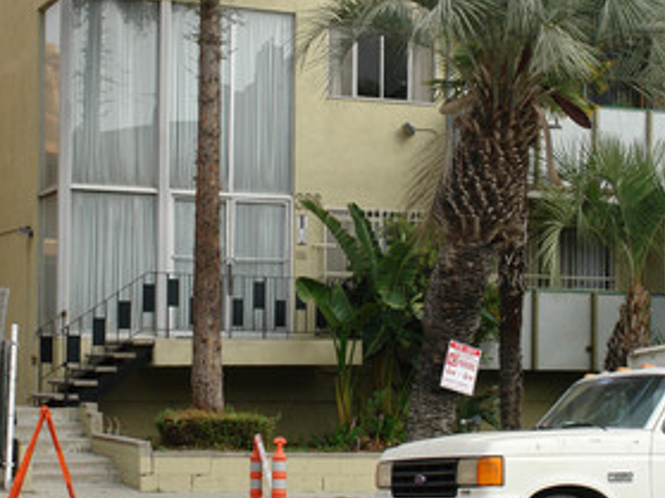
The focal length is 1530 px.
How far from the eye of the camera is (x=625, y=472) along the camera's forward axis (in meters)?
11.7

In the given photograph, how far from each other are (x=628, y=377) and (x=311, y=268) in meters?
11.7

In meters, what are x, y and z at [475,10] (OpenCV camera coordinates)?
(1.56, -2.59, 16.57)

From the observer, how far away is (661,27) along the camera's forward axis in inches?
704

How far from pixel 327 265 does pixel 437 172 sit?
8.38ft

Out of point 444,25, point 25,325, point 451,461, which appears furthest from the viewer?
point 25,325

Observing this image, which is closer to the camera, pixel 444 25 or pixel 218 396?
pixel 444 25

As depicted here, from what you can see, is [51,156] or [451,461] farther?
[51,156]

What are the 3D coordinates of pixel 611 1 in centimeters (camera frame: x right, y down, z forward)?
(317, -282, 1732)

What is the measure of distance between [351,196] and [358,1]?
7.29 meters

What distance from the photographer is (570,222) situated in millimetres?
23747

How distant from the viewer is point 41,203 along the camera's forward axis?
23.8 m

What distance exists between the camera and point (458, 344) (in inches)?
677

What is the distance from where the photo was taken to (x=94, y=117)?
75.1ft

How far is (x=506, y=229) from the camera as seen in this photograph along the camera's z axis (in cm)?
1740

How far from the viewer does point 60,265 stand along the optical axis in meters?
22.5

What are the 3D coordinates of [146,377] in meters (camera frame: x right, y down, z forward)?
(-2.77, 1.92, 22.78)

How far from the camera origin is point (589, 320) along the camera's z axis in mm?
24730

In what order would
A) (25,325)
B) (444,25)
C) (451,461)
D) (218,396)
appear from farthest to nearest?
(25,325) → (218,396) → (444,25) → (451,461)

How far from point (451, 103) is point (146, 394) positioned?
7.40 meters

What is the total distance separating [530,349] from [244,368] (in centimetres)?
456

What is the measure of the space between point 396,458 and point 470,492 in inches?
41.5
